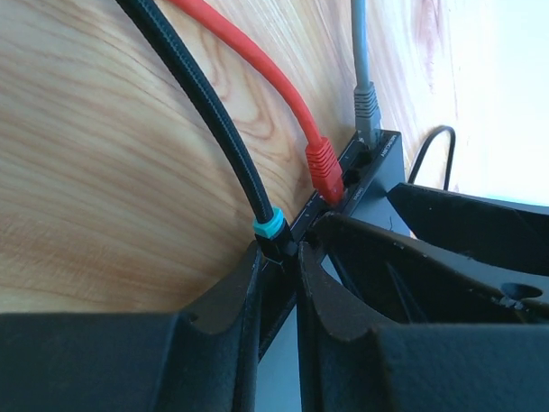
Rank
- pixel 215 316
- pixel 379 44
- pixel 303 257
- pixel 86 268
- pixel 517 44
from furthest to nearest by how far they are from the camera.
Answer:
pixel 517 44, pixel 379 44, pixel 303 257, pixel 86 268, pixel 215 316

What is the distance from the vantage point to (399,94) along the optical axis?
24.3 cm

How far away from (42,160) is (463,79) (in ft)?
1.352

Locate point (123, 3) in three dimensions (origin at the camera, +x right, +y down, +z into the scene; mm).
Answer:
(-35, -46, 80)

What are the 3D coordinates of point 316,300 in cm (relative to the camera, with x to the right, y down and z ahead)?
(1.1, 2.3, 8.7)

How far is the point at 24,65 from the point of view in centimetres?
7.6

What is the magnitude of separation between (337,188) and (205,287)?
77mm

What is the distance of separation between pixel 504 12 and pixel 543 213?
1.197ft

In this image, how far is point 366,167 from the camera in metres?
0.182

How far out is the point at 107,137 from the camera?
9.3 cm

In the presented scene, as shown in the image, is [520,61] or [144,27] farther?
[520,61]

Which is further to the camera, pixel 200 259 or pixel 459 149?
pixel 459 149

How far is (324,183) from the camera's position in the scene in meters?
0.162

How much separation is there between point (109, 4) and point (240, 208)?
7.9 cm

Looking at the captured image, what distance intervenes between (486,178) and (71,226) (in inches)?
30.60

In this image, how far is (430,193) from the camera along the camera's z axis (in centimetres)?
18.0

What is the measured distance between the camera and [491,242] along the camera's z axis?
0.165 meters

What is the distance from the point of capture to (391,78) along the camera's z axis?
22.6cm

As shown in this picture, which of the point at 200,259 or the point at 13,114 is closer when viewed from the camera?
the point at 13,114

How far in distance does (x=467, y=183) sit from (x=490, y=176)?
0.234 meters

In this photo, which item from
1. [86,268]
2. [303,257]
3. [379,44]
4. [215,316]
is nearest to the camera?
[215,316]

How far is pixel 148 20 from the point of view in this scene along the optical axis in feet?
0.266

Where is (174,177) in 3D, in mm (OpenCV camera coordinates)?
(-32, -9, 112)
